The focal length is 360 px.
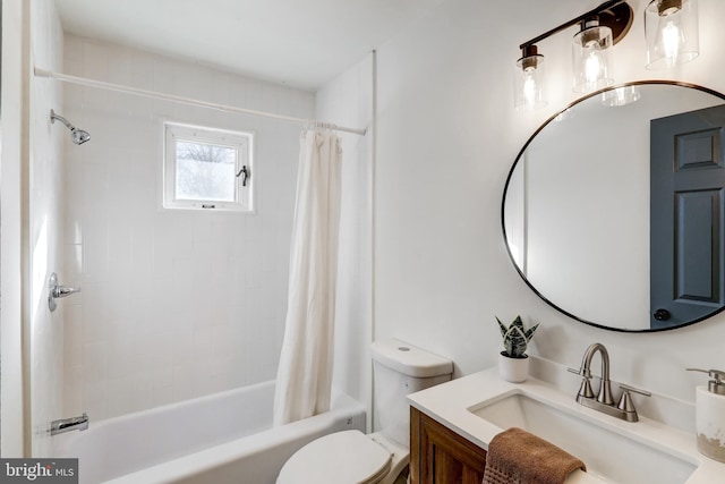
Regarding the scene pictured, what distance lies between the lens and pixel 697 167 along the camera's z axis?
0.93 m

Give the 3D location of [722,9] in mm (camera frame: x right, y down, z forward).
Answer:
(895, -578, 900)

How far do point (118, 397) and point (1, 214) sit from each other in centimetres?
175

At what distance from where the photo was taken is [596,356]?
3.73 ft

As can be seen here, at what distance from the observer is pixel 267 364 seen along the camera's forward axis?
2.61 meters

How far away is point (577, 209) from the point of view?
119cm

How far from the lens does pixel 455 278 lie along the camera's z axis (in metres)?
1.60

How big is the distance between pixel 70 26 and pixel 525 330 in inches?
102

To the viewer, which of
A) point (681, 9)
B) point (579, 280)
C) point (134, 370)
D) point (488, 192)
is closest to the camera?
point (681, 9)

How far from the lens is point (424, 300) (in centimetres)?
178

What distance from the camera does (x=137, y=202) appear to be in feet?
6.94

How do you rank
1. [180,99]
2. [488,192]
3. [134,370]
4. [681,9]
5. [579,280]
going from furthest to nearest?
[134,370], [180,99], [488,192], [579,280], [681,9]

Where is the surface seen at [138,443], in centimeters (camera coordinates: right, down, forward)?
(-128, 115, 206)

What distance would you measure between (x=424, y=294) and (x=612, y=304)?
822mm

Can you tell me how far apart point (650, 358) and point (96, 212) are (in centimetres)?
253

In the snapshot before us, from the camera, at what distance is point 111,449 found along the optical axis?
6.50 ft

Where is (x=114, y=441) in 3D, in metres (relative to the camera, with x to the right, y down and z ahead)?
(-1.37, 1.10, 2.00)

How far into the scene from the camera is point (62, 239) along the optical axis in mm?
1881

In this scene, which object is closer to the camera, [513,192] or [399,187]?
[513,192]

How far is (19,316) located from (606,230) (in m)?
1.69

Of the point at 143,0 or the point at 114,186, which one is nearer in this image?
the point at 143,0

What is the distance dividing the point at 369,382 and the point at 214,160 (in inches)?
68.7

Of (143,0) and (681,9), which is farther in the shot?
(143,0)
